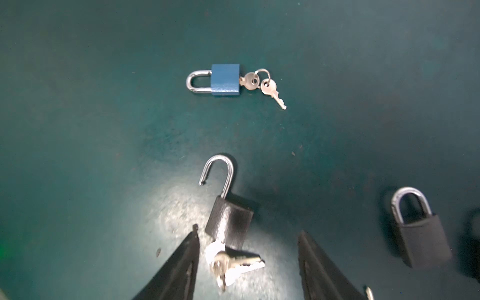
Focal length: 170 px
Prompt: Does moving the key seen at (269, 90) rightward, as the camera sees it, eat into the gap between it and the dark padlock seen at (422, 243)?
Options: yes | no
Response: yes

Prompt: Moving the dark padlock only sideways to close the gap with the key seen at (269, 90), does it go right or left?
Options: right | left
Response: left

Prompt: If objects in the photo were listed from top to bottom, which of the key seen at (269, 90) or the dark padlock would come earlier?
Options: the dark padlock | the key
Response: the key

